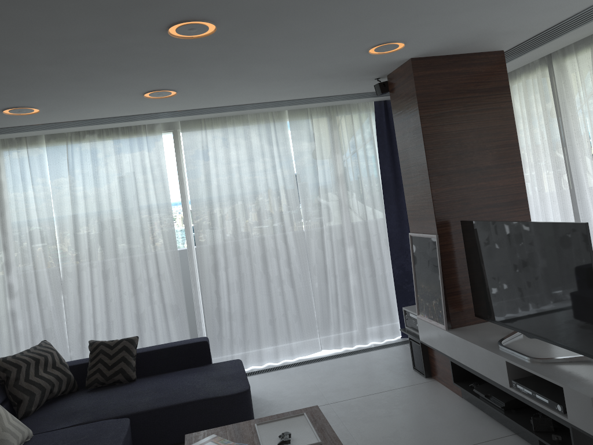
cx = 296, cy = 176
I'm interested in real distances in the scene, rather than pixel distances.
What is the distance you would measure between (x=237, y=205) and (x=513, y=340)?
2.88 m

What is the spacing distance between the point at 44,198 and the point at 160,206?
1081 millimetres

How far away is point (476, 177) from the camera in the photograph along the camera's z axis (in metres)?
3.91

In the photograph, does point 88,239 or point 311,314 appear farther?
point 311,314

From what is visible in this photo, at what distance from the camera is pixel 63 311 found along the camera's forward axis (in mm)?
4873

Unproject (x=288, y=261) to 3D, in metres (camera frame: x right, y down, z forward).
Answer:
(-0.09, 0.87, 5.24)

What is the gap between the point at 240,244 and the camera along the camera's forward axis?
5.19 meters

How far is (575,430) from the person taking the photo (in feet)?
8.33

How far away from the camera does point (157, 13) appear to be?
7.84 ft

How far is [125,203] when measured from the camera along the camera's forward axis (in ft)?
16.4

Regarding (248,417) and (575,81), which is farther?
(575,81)

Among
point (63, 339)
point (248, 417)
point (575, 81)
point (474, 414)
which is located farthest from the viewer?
point (63, 339)

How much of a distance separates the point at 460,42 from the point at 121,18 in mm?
2341

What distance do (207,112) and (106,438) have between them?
2.80 metres

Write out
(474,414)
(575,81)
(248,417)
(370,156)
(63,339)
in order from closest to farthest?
(474,414) → (248,417) → (575,81) → (63,339) → (370,156)

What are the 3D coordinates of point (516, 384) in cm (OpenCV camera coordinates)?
(127, 120, 296)

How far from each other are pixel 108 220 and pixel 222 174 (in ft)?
3.94

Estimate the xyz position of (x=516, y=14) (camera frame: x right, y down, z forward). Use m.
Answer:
(1.36, -1.00, 3.16)

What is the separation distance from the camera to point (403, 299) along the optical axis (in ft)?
18.0

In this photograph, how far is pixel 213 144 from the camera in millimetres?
5210

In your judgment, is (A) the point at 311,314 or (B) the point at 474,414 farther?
(A) the point at 311,314

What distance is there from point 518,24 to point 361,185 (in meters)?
2.47

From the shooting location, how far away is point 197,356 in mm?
4456
